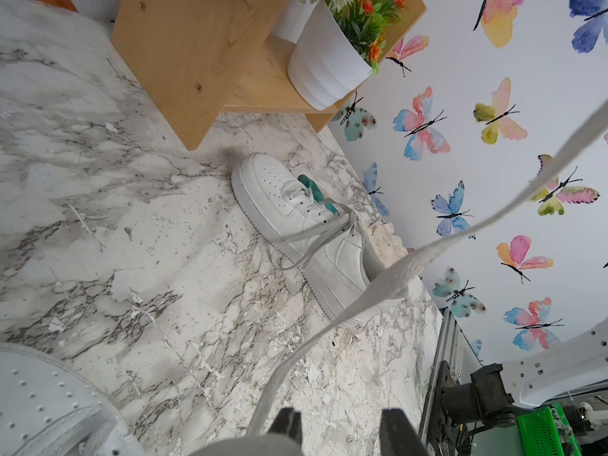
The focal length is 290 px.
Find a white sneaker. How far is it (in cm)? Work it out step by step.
Pixel: (320, 239)
Edge pixels: (245, 159), (364, 289)
Apparent size = √((364 − 245)² + (289 − 159)²) = 176 px
True size ≈ 22.6 cm
Depth = focal length × true size / apparent size = 290 × 22.6 / 176 = 37.2 cm
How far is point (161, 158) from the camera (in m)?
0.334
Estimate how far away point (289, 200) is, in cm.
37.3
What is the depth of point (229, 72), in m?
0.304
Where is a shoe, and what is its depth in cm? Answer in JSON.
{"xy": [23, 423], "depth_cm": 14.1}
